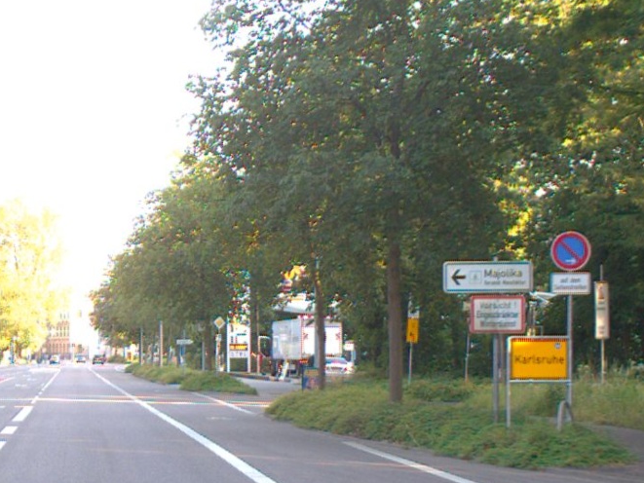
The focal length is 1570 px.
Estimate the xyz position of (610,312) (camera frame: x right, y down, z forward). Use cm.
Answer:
(1063, 256, 6067)

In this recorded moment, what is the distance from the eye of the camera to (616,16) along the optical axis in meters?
31.4

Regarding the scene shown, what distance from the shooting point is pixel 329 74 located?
3039 cm

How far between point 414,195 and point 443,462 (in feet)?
18.3

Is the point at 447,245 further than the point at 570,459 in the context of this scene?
Yes

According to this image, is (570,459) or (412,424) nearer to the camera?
(570,459)

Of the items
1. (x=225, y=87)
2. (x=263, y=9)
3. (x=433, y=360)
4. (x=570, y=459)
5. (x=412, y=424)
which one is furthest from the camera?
(x=433, y=360)

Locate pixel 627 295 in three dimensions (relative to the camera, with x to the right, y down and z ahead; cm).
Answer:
(1196, 209, 6439)

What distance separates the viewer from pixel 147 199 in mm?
73519

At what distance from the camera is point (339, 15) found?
3117cm

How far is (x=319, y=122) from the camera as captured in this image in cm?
3017

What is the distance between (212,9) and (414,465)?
1272 centimetres

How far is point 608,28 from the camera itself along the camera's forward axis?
31615 mm

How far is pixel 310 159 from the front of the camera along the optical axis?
29.1 metres

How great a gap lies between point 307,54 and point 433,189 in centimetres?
568

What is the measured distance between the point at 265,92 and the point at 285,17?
2.07m

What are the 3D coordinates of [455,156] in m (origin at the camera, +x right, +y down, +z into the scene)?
(2.86, -1.75, 35.07)

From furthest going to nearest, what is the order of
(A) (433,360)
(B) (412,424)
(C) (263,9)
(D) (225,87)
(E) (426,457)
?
(A) (433,360), (C) (263,9), (D) (225,87), (B) (412,424), (E) (426,457)

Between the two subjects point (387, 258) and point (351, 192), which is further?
point (387, 258)

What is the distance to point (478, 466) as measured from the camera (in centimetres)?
2411

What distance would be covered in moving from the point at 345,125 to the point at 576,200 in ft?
105

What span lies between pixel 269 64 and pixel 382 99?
240cm

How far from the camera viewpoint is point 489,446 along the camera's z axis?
26053 millimetres
